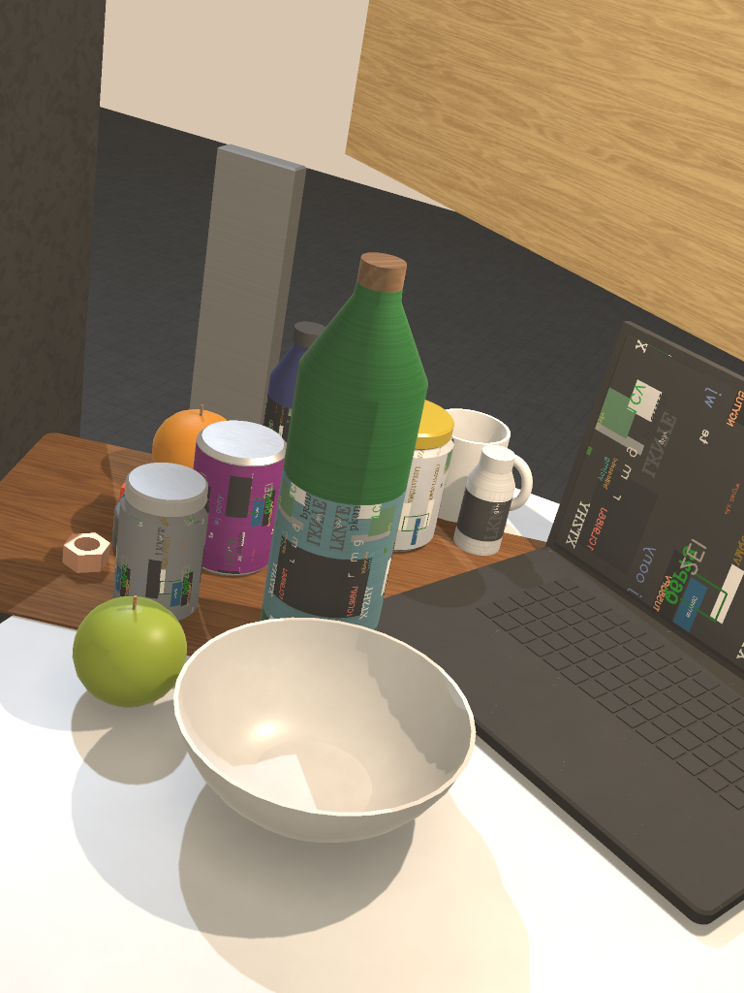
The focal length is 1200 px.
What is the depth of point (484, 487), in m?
1.055
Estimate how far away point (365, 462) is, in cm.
78.9
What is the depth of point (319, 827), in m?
0.685
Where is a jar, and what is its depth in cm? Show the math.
Location: (162, 536)
Endpoints: (117, 534), (204, 545)
Span in pixels = sqrt((204 - 117)**2 + (545 - 534)**2) = 88 px
Real span ~ 6.4 cm
Distance from the camera = focal length * real span / span in pixels = 1200 * 6.4 / 88 = 87.3 cm
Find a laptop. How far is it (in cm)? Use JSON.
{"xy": [623, 629], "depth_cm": 99.3}
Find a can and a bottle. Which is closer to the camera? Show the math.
Can: pixel (239, 494), depth ~ 94.4 cm
Bottle: pixel (486, 502), depth ~ 105.9 cm
Comparison: 94.4 < 105.9
Answer: can
